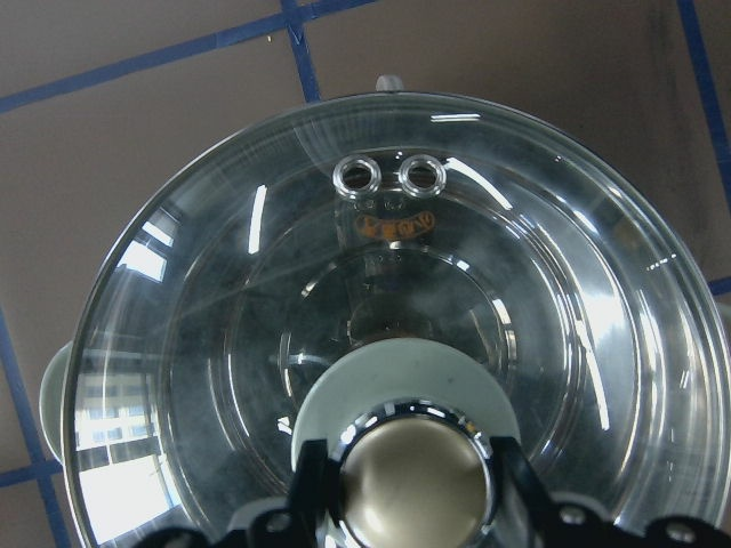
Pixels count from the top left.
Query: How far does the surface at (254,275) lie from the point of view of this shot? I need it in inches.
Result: approximately 9.6 inches
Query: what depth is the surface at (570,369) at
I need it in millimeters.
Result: approximately 246 millimeters
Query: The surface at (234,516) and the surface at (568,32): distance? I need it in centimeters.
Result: approximately 32.7 centimeters
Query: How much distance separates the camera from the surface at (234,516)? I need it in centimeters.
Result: approximately 22.1 centimeters
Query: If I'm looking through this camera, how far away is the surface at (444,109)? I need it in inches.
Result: approximately 7.6 inches
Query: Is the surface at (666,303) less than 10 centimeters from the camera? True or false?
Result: false
